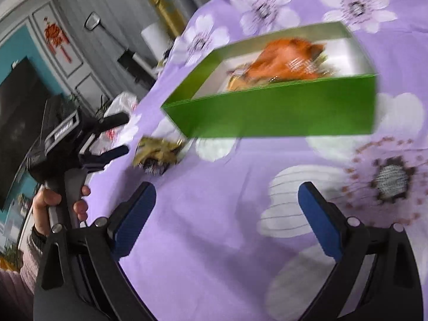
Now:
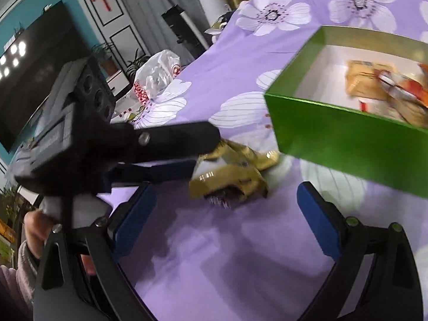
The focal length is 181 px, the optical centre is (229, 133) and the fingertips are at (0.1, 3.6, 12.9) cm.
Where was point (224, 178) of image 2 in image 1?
[146, 153]
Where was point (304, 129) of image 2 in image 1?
[197, 119]
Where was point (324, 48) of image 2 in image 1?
[219, 64]
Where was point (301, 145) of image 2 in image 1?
[198, 130]
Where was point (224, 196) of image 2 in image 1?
[153, 166]
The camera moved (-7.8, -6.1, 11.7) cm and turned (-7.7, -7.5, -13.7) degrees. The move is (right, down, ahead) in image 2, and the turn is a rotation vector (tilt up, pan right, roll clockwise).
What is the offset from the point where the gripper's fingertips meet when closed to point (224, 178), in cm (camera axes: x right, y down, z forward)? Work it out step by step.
In image 1: (146, 153)
Lens distortion: small
Without the rotation = (146, 153) rotated by (7.7, 7.5, 13.7) degrees = (174, 112)
Disparity in y = 112 - 178 = -66 px
Pixels from centre = 112 - 133 = -21 px
Depth = (focal length × move down - pixels from centre × move ahead) / disparity = (181 × (-6.1) - (-21) × 11.7) / (-66) = (-1104.1 - (-245.7)) / (-66) = -858.4 / (-66) = 13.0 cm
Right of the camera = (x - centre x) × depth / focal length = (224 - 229) × 13.0 / 181 = -0.4 cm
Down from the camera = (y - centre y) × depth / focal length = (178 - 133) × 13.0 / 181 = 3.2 cm
Offset = (right, down, depth) - fingertips = (-0.4, 3.2, 13.0) - (0.1, 3.6, 12.9) = (-0.5, -0.4, 0.1) cm
Would the fingertips close on that exact spot? yes
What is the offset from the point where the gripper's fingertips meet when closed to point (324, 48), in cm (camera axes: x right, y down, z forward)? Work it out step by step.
In image 1: (219, 64)
Lens distortion: too large to triangulate
Depth by eye ≈ 23.0 cm
Right of the camera ≈ 14.7 cm
Down from the camera ≈ -13.2 cm
Offset = (right, down, depth) - fingertips = (14.7, -13.2, 23.0) - (0.1, 3.6, 12.9) = (14.6, -16.8, 10.1) cm
Would the fingertips close on that exact spot? no
